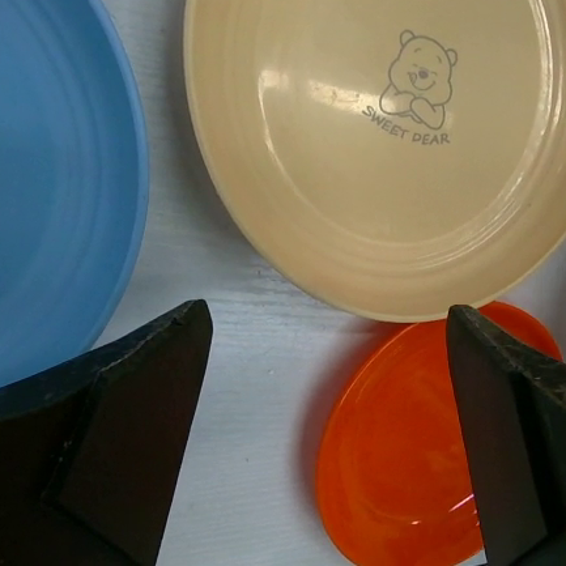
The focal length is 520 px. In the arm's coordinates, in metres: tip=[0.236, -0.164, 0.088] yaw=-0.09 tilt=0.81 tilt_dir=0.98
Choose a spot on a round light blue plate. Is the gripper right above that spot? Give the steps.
Round light blue plate: at (42, 147)
Going straight down, the gripper lands at: (254, 268)
Gap right in the image ≈ -0.072 m
Gap up in the image ≈ 0.049 m
Image right, in the arm's axes = (cos(yaw), sin(yaw)) = (cos(-0.09), sin(-0.09)) = (0.996, -0.090)
Image up, in the arm's axes = (-sin(yaw), cos(yaw)) = (0.090, 0.996)
Move = gap right · image right + gap up · image up = -0.072 · (0.996, -0.090) + 0.049 · (0.090, 0.996) = (-0.067, 0.055) m
New position = tip + move = (0.236, -0.164) + (-0.067, 0.055) = (0.169, -0.109) m
Length of the move = √((-0.067)² + 0.055²) = 0.087 m
Lined up (within 0.02 m)? 0.087 ≥ 0.02, so no
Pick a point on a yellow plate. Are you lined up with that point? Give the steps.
Yellow plate: at (404, 101)
Going straight down, the gripper lands at: (254, 268)
Gap right in the image ≈ 0.066 m
Gap up in the image ≈ 0.069 m
Image right, in the arm's axes = (cos(yaw), sin(yaw)) = (cos(-0.09), sin(-0.09)) = (0.996, -0.090)
Image up, in the arm's axes = (-sin(yaw), cos(yaw)) = (0.090, 0.996)
Move = gap right · image right + gap up · image up = 0.066 · (0.996, -0.090) + 0.069 · (0.090, 0.996) = (0.072, 0.063) m
New position = tip + move = (0.236, -0.164) + (0.072, 0.063) = (0.308, -0.101) m
Length of the move = √(0.072² + 0.063²) = 0.096 m
Lined up (within 0.02 m)? 0.096 ≥ 0.02, so no
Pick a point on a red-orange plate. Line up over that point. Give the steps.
Red-orange plate: at (394, 480)
Going straight down, the gripper lands at: (254, 268)
Gap right in the image ≈ 0.069 m
Gap up in the image ≈ -0.117 m
Image right, in the arm's axes = (cos(yaw), sin(yaw)) = (cos(-0.09), sin(-0.09)) = (0.996, -0.090)
Image up, in the arm's axes = (-sin(yaw), cos(yaw)) = (0.090, 0.996)
Move = gap right · image right + gap up · image up = 0.069 · (0.996, -0.090) + (-0.117) · (0.090, 0.996) = (0.058, -0.123) m
New position = tip + move = (0.236, -0.164) + (0.058, -0.123) = (0.294, -0.287) m
Length of the move = √(0.058² + (-0.123)²) = 0.136 m
Already lined up (within 0.02 m)? 0.136 ≥ 0.02, so no
